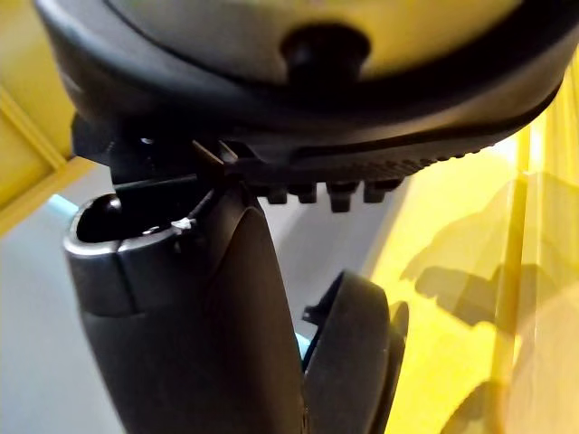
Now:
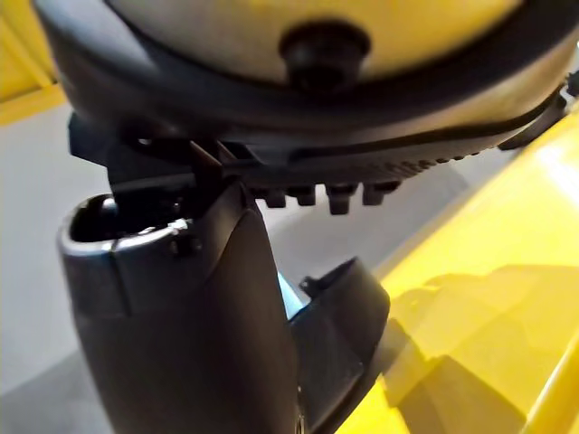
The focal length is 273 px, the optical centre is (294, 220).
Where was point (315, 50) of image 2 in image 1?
on the gripper
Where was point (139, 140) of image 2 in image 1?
on the gripper
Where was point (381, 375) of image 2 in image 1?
[408, 335]
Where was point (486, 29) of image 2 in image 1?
on the gripper
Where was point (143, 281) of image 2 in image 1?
on the gripper
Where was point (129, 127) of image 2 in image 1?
on the gripper
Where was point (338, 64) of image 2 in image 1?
on the gripper
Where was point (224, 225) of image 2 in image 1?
on the gripper
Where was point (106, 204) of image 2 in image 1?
on the gripper
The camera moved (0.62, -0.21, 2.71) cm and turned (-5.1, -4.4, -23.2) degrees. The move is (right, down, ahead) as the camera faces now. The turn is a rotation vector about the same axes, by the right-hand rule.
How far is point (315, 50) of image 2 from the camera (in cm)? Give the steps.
In image 1: it moves with the camera, so can't triangulate
Estimated depth: about 4.7 cm
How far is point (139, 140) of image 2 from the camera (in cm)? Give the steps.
In image 1: it moves with the camera, so can't triangulate
Estimated depth: about 6.2 cm
